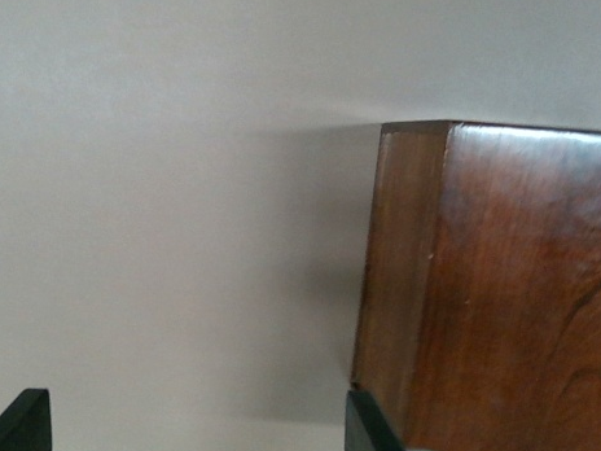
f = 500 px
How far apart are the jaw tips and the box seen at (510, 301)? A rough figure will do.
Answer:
0.36 m
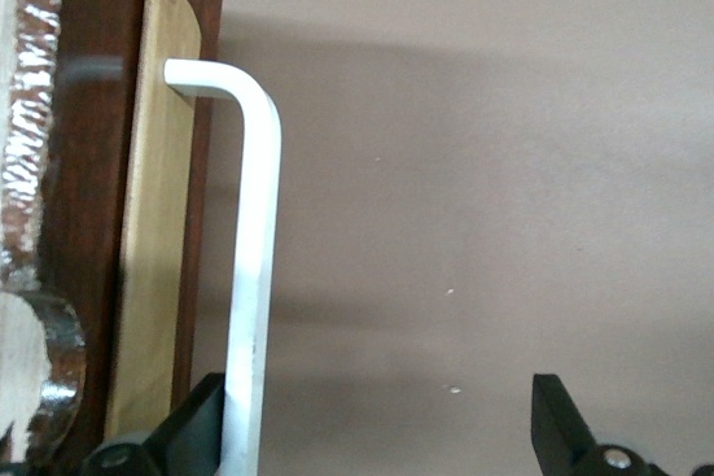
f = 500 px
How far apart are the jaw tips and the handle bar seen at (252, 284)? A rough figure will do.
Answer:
0.06 m
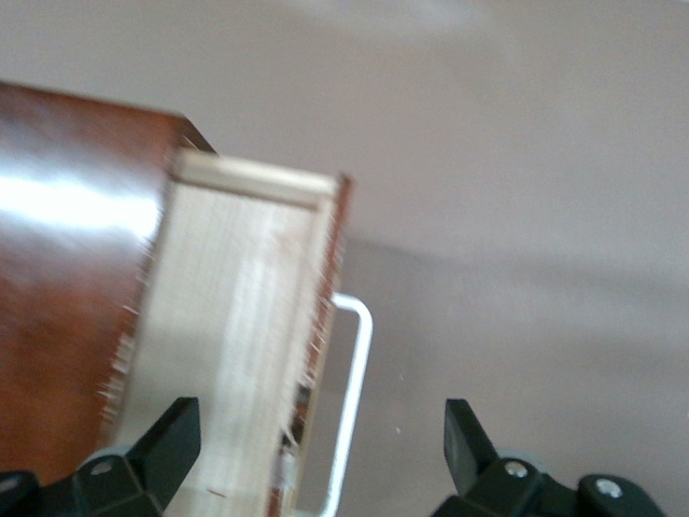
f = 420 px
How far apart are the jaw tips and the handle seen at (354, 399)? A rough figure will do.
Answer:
0.29 m
